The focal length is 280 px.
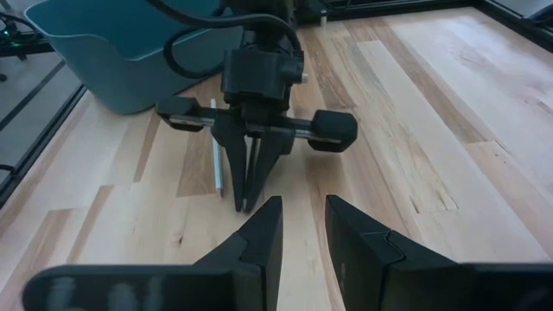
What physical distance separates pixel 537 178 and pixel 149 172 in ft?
1.310

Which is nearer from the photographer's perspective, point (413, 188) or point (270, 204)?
point (270, 204)

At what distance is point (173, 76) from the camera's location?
0.389 metres

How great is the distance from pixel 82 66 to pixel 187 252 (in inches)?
10.04

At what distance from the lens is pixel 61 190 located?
0.992ft

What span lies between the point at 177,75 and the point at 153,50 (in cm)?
17.0

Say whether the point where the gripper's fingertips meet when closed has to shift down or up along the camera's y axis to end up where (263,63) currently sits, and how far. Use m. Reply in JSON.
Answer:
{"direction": "up", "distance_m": 0.089}

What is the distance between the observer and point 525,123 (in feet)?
1.067

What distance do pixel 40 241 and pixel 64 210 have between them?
0.113 feet

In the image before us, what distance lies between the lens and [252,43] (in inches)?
9.66

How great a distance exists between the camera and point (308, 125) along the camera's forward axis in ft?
0.873

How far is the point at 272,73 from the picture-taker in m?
0.212

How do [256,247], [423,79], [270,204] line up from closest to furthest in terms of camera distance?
[256,247]
[270,204]
[423,79]

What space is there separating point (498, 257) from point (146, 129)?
39.5 cm

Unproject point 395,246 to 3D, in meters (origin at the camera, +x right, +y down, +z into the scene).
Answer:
(0.027, 0.021, 0.065)

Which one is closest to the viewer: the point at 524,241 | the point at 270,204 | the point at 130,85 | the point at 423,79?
the point at 270,204

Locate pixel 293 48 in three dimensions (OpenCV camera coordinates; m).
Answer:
(0.015, -0.103, 0.267)

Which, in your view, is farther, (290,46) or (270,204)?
(290,46)

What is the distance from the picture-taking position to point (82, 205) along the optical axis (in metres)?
0.286

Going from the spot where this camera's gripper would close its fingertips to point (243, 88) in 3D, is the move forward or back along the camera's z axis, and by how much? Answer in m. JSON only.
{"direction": "forward", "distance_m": 0.106}

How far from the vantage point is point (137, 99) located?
1.224ft

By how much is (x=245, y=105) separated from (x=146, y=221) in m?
0.146

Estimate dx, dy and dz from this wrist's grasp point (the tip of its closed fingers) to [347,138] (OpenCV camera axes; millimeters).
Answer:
(54, -35, 148)

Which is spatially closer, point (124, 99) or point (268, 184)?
point (268, 184)

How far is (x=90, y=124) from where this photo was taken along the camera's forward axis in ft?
1.249

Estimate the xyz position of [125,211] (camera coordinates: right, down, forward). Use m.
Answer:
(-0.151, 0.054, 0.278)

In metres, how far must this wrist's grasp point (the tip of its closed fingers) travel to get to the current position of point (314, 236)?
0.147
